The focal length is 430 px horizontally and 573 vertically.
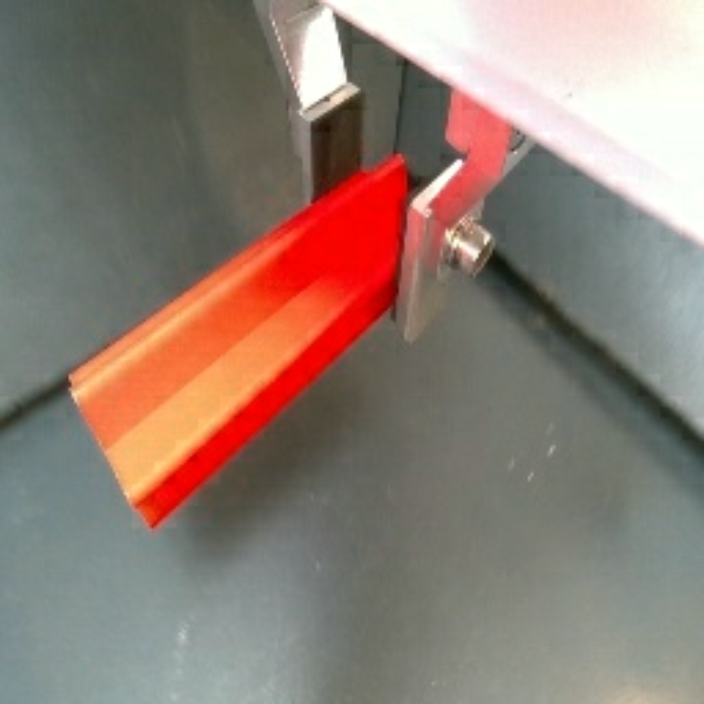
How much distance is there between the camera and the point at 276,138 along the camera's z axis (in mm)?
199

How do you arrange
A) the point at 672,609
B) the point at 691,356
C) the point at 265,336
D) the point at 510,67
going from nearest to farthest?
the point at 510,67
the point at 265,336
the point at 672,609
the point at 691,356

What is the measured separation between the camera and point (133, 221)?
0.172 m

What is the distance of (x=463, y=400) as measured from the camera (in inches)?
6.90

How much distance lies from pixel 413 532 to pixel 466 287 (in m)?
0.096

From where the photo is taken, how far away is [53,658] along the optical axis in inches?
4.99

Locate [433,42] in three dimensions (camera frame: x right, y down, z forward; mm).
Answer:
(16, -43, 78)

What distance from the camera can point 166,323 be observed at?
0.103 m

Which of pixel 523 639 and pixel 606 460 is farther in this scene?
pixel 606 460

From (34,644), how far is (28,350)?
0.077 metres

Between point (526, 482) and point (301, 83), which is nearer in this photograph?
point (301, 83)

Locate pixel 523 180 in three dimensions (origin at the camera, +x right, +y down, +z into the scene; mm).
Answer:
(83, -61, 197)

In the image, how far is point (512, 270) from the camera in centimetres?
20.5

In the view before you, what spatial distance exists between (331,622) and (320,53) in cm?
13.3

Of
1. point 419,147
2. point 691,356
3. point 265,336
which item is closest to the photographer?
point 265,336

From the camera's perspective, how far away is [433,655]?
131mm

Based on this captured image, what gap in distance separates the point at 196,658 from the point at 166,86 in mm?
159

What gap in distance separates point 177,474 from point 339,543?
0.064 meters

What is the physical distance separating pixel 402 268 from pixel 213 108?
11.0cm

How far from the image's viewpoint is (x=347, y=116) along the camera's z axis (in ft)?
0.457

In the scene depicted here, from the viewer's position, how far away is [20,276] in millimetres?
155

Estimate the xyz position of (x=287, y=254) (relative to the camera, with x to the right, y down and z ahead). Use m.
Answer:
(-0.016, -0.021, 0.120)
